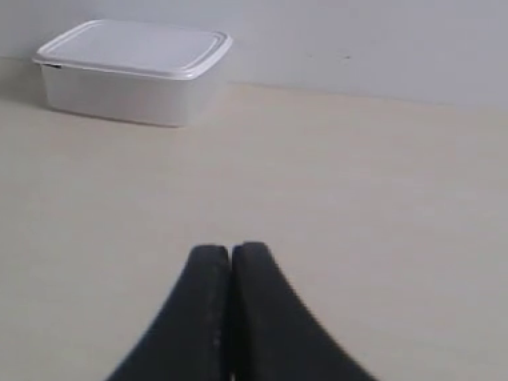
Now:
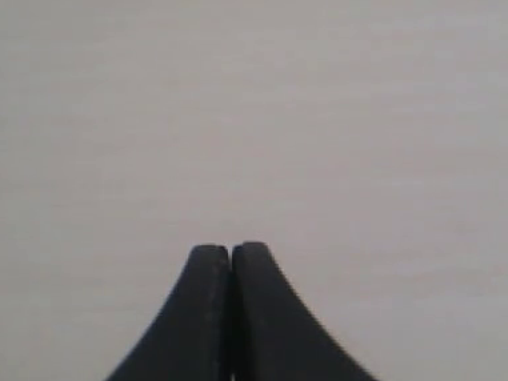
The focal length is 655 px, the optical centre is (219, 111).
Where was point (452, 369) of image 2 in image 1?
out of view
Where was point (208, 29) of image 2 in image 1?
[422, 176]
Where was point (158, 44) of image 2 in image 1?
[369, 181]
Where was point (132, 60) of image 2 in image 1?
[342, 192]
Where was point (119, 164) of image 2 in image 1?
[322, 299]
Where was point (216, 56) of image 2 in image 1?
[430, 207]
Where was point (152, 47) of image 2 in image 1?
[363, 182]
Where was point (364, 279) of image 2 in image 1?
out of view
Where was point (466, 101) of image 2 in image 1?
out of view
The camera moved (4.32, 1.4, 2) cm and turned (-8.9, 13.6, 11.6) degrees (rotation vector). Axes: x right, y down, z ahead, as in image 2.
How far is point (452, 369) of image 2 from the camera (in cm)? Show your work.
Match in image 1: out of view, so can't triangulate
Estimated depth ~ 29.0 cm
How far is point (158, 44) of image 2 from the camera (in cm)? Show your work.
Match in image 1: (369, 181)
Lens distortion: small
Corrected for the turn = (369, 181) rotated by (8.9, -13.6, -11.6) degrees = (212, 63)
Disparity in x = 212 - 158 = 54 px
Pixels from centre = 212 - 219 = -7 px
Depth = (focal length * move right - pixels from centre * move ahead) / disparity = (655 * 4.32 - (-7) * 2) / 54 = (2829.6 - (-14)) / 54 = 2843.6 / 54 = 52.7 cm
